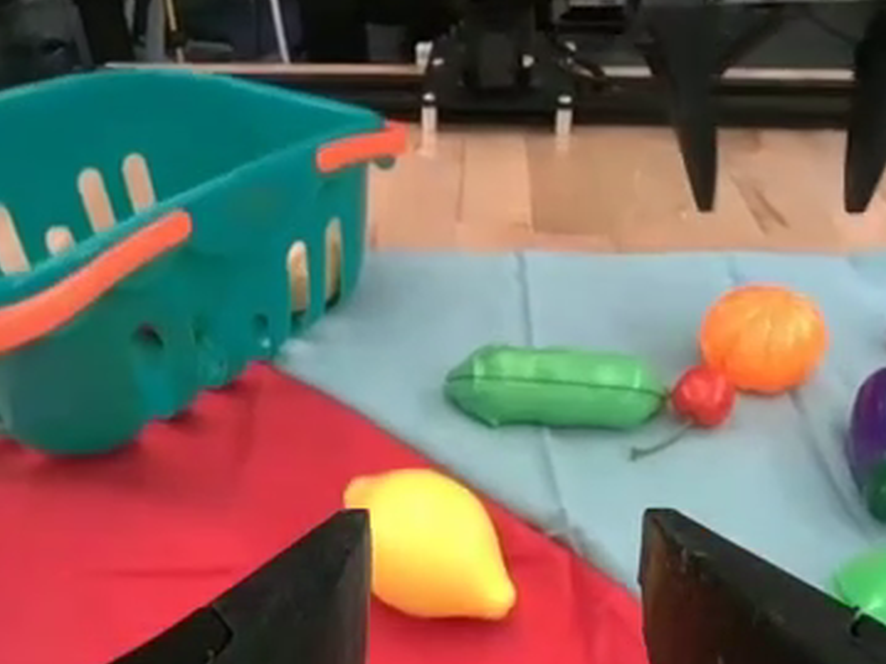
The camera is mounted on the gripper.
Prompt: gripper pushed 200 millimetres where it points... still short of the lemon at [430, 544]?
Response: No.

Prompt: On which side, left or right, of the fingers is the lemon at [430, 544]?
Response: It's left for the lemon at [430, 544].

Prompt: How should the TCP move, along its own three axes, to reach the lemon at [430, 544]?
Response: You'd move 12 millimetres to the left, 63 millimetres down and 112 millimetres forward.

